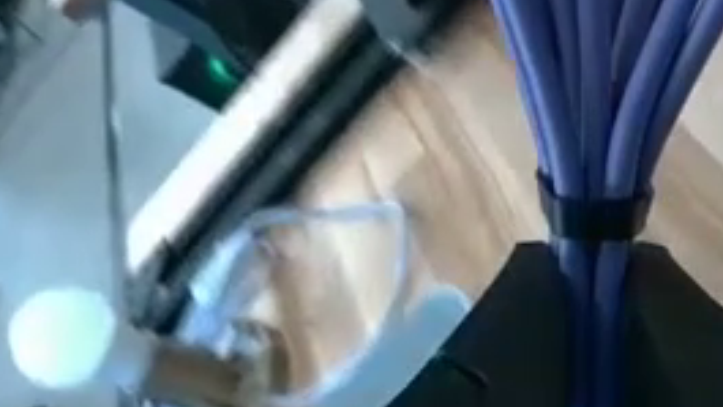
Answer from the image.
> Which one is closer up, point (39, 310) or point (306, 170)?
point (39, 310)
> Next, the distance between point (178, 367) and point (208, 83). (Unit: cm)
169.8
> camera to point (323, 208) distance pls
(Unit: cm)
65.0
